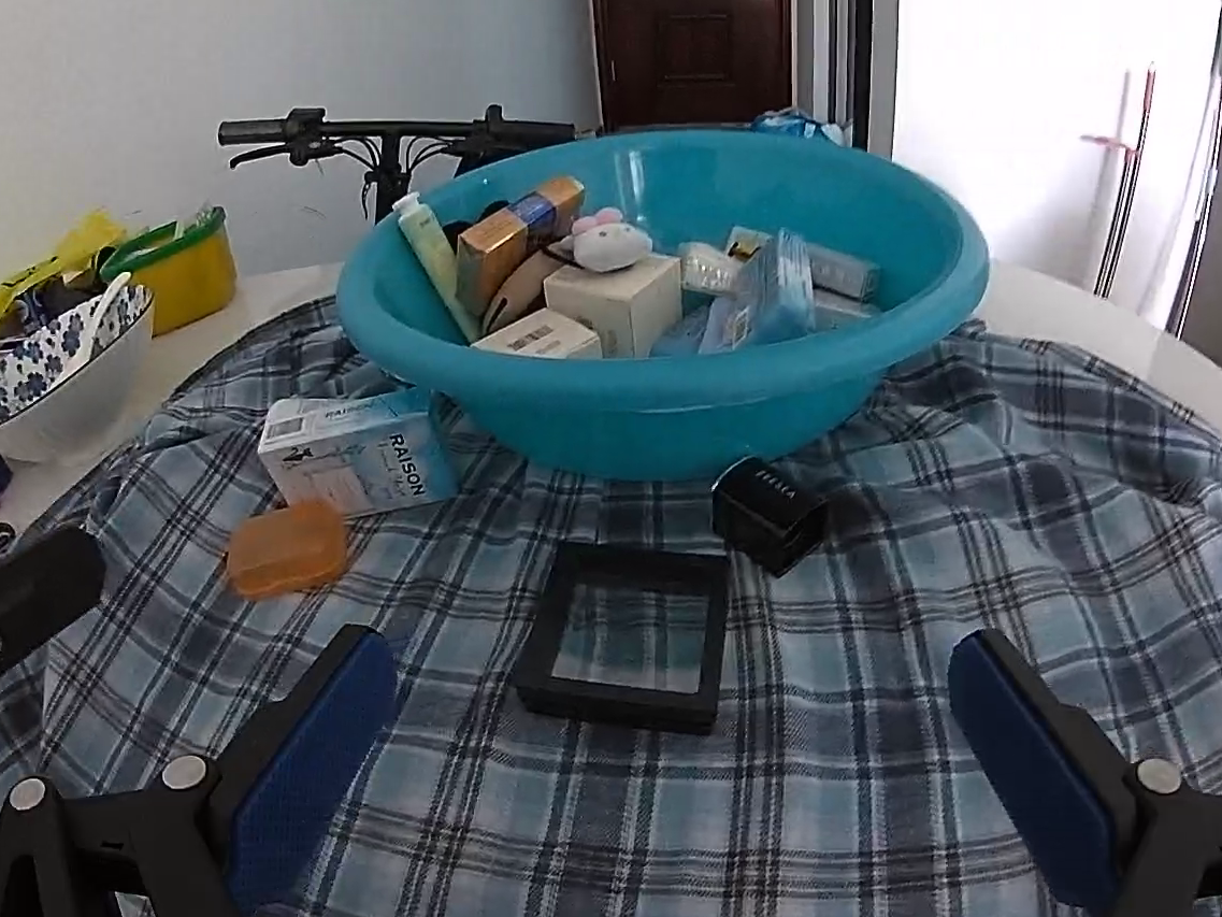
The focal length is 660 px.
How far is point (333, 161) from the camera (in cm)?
127.2
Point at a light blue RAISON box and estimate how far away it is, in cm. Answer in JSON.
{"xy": [359, 455], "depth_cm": 28.1}
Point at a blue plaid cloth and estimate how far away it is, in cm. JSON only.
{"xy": [886, 691], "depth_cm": 21.9}
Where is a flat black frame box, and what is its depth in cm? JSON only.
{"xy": [624, 638], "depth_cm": 24.7}
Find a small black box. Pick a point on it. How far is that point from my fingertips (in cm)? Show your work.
Where the fingertips would meet: pixel (671, 623), depth ≈ 12.9 cm
Small black box: pixel (770, 514), depth ≈ 25.9 cm
Forward = object depth − fingertip depth = 25.9 − 12.9 = 13.0 cm
Right of the fingertips ≈ 4.0 cm
Down from the fingertips ≈ -0.7 cm
Total distance = √(forward² + right² + down²) = √(13.0² + 4.0² + (-0.7)²) = 13.6 cm
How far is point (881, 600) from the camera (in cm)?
25.1
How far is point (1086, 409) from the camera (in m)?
0.311
